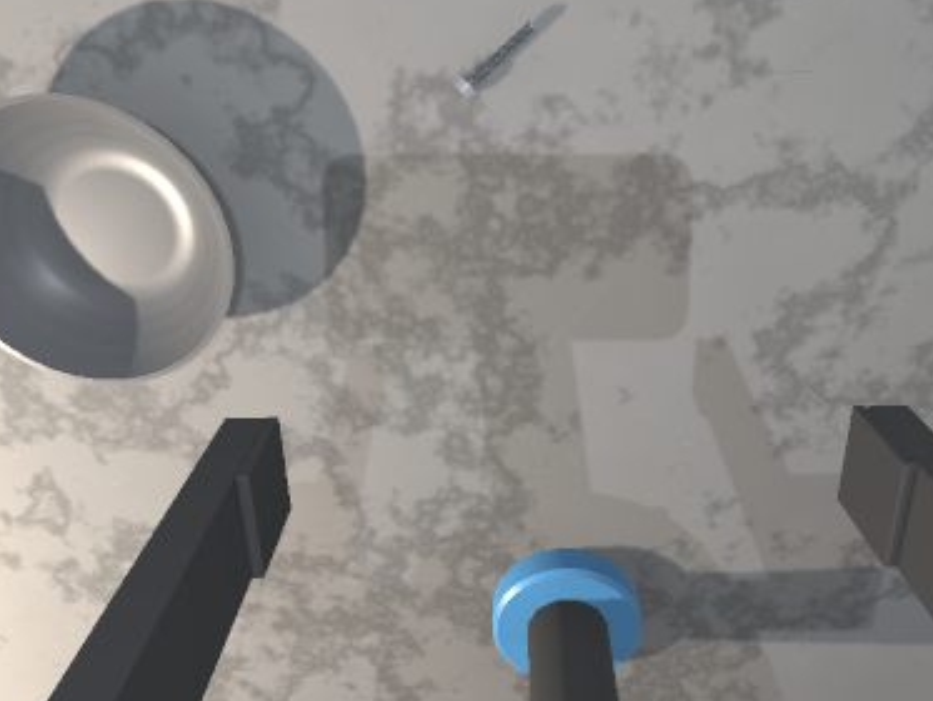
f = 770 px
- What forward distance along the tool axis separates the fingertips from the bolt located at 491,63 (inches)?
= 10.1
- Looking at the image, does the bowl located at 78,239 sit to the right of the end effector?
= no
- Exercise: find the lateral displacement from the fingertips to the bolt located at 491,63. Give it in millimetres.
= left by 11
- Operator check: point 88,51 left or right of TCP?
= left
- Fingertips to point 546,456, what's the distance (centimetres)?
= 32.1
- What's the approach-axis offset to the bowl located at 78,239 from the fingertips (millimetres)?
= 267
